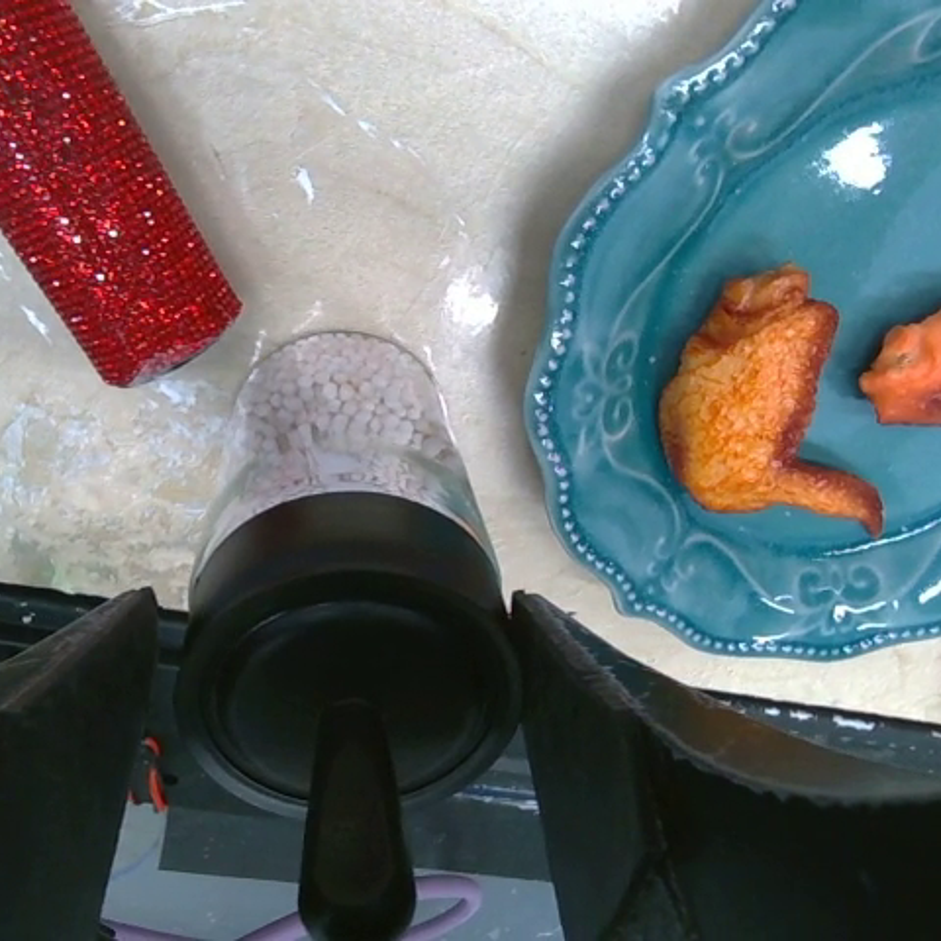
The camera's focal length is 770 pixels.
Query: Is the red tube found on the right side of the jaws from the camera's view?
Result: No
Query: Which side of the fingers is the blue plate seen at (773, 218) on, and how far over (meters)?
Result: 0.112 to the right
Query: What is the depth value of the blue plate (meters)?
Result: 0.195
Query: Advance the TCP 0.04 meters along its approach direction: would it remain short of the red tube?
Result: Yes
